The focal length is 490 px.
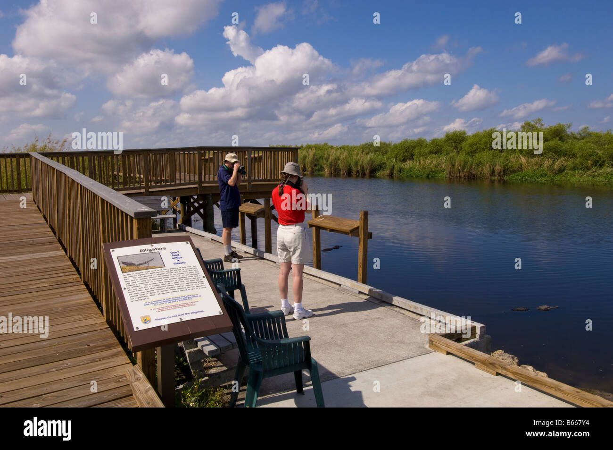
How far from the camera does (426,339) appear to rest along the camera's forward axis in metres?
5.71

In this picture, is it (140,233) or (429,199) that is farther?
(429,199)

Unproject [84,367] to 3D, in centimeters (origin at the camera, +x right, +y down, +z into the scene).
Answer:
(-179, 114, 393)

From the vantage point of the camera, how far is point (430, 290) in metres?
13.1

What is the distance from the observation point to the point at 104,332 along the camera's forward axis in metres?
4.57

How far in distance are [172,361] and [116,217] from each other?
1325mm

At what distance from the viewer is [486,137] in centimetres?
5519

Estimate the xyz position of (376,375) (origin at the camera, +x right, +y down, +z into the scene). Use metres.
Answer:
(0.69, 1.48, 4.82)

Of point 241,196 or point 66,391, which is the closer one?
point 66,391

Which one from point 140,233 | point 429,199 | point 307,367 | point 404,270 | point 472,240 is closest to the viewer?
point 140,233

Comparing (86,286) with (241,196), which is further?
(241,196)

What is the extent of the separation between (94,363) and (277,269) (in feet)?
17.8

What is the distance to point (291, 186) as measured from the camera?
241 inches

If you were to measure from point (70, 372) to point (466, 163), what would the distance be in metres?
46.2

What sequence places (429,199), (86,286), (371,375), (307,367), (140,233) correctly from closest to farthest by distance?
(140,233)
(307,367)
(371,375)
(86,286)
(429,199)

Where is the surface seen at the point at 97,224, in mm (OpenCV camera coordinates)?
(-2030, -5, 4738)

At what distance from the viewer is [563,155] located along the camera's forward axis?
44.7 m

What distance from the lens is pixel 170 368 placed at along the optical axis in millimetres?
3303

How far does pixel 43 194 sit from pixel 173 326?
906cm

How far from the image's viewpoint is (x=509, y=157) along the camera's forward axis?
151 ft

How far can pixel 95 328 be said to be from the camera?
4.66 metres

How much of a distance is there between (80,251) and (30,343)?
1736mm

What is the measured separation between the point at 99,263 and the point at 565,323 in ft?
33.4
